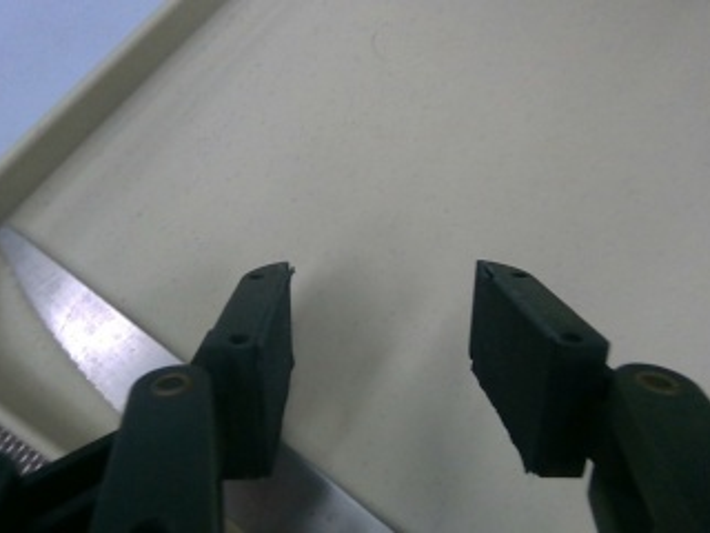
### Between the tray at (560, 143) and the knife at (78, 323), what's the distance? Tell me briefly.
approx 154 mm

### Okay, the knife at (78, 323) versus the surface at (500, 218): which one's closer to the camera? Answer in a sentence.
The closer one is the knife at (78, 323).

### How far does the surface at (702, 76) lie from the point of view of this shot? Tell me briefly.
Looks like 182 mm.

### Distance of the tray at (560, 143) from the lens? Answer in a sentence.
I'd say 161 mm.

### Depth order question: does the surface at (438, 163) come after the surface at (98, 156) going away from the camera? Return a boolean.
True

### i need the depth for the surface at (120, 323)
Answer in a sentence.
The camera is 119 mm from the surface at (120, 323).

